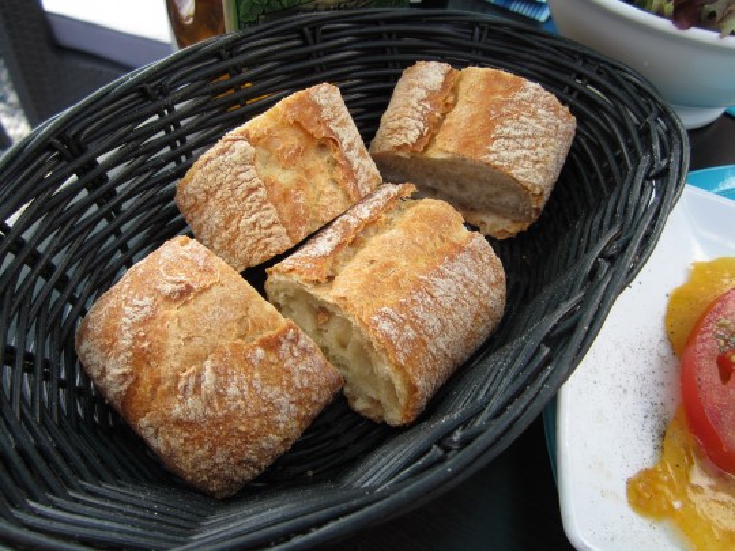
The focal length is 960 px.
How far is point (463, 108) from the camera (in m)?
0.353
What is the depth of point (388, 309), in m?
0.298
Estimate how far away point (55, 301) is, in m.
0.307
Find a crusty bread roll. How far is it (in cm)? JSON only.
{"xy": [204, 368], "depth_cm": 28.6}
